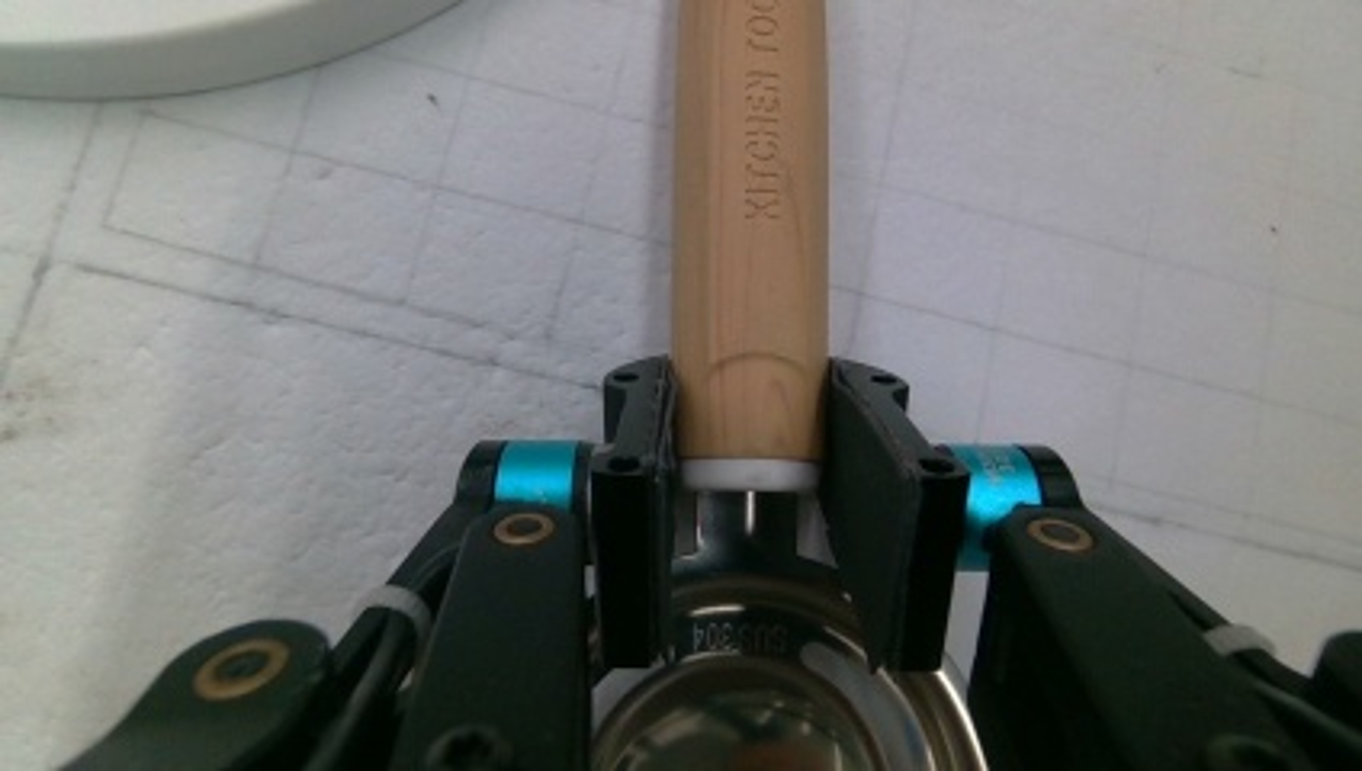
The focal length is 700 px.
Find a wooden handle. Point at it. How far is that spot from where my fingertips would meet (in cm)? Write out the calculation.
Where the fingertips would meet: pixel (744, 425), depth ≈ 11.2 cm
Wooden handle: pixel (750, 226), depth ≈ 8.2 cm
Ahead = object depth - fingertip depth = 8.2 - 11.2 = -3.0 cm
Right of the fingertips ≈ -0.2 cm
Down from the fingertips ≈ -2.5 cm
Total distance = √(ahead² + right² + down²) = √((-3.0)² + (-0.2)² + (-2.5)²) = 3.9 cm
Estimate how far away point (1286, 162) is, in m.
0.123
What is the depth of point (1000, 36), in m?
0.122
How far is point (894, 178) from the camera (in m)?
0.117
